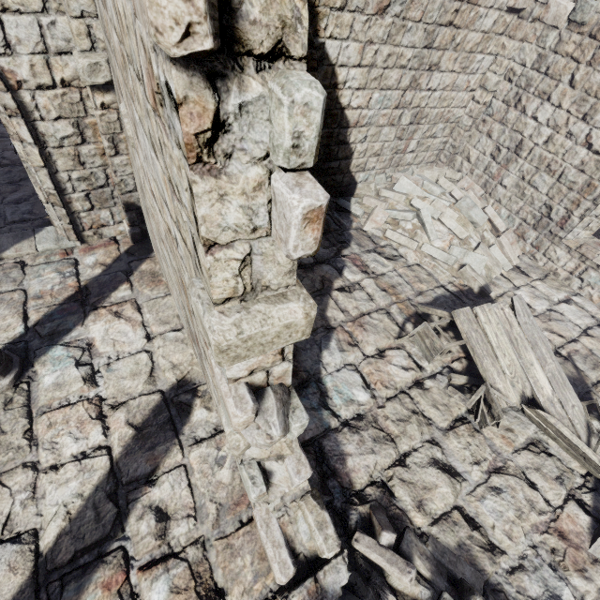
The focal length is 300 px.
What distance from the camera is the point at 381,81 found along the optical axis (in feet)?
23.1

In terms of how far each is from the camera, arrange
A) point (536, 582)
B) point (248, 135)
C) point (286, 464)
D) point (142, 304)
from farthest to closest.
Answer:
point (142, 304) > point (536, 582) > point (286, 464) > point (248, 135)

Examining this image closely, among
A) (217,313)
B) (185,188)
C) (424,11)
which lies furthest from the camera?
(424,11)

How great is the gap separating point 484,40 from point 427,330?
7.63 metres

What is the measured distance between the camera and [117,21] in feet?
7.33

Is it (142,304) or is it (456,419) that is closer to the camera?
(456,419)

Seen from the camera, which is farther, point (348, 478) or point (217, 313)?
point (348, 478)

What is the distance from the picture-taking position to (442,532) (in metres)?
4.04

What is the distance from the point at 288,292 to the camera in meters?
2.17

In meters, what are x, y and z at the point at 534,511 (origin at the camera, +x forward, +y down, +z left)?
(4.39, 3.09, -3.44)

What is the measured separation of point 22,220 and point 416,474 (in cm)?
921

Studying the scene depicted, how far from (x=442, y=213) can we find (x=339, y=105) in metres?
3.88

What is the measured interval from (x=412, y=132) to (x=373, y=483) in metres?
8.95

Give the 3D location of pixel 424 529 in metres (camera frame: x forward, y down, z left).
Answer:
(4.04, 3.09, -1.67)

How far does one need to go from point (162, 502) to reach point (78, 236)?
539 centimetres

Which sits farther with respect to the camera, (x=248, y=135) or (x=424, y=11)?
(x=424, y=11)

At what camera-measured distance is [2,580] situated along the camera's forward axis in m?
3.16

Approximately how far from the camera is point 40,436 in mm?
4039

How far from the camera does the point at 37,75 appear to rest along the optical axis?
435 centimetres

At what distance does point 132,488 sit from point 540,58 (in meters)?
12.3

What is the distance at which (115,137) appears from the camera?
199 inches

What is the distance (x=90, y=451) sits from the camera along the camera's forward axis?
4.02m

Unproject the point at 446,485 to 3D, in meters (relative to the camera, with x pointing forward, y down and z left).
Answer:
(4.44, 2.74, -2.17)
